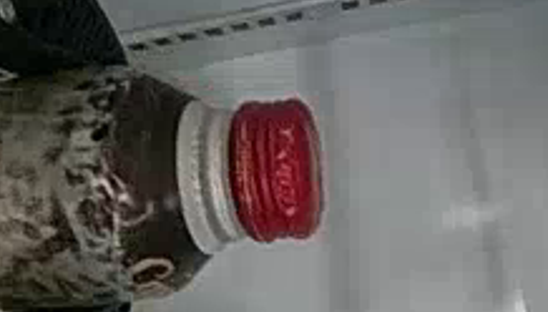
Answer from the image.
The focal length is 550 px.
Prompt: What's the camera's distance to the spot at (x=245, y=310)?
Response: Approximately 29.4 centimeters.

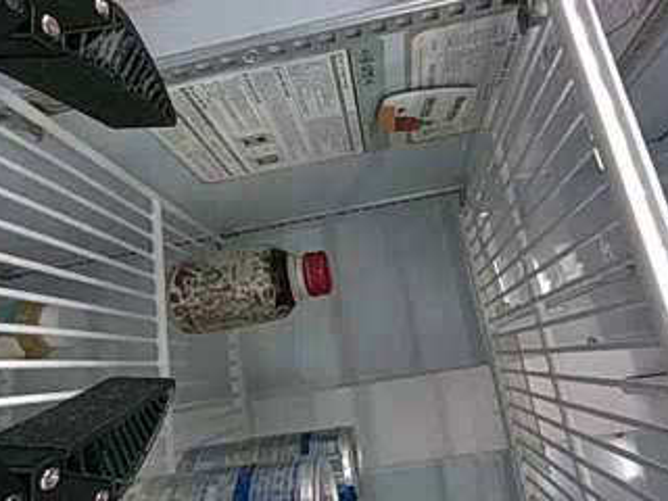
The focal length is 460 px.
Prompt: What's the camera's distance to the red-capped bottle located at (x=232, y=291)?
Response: Approximately 35.5 centimeters.

